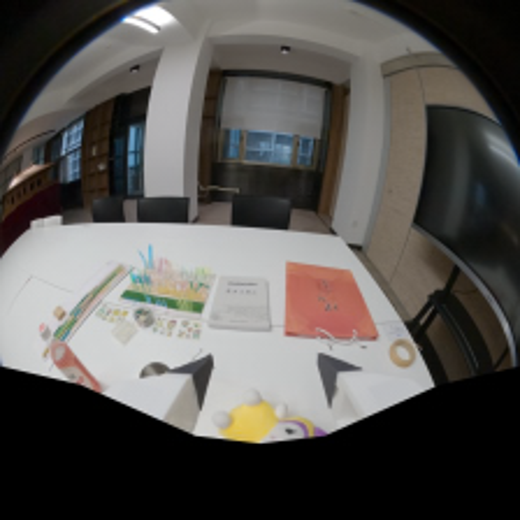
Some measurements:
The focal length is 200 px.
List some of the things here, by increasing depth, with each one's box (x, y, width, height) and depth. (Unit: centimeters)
- yellow plush toy: [214, 390, 111, 53], 26.0 cm
- round metal object: [139, 362, 30, 16], 31.9 cm
- tape roll: [390, 339, 26, 28], 46.8 cm
- white book: [209, 276, 63, 56], 61.1 cm
- orange paper bag: [286, 262, 92, 77], 65.7 cm
- black chair: [137, 197, 53, 26], 146.0 cm
- black chair: [93, 197, 32, 26], 158.4 cm
- black chair: [232, 195, 60, 35], 174.6 cm
- white window blind: [221, 77, 104, 62], 355.9 cm

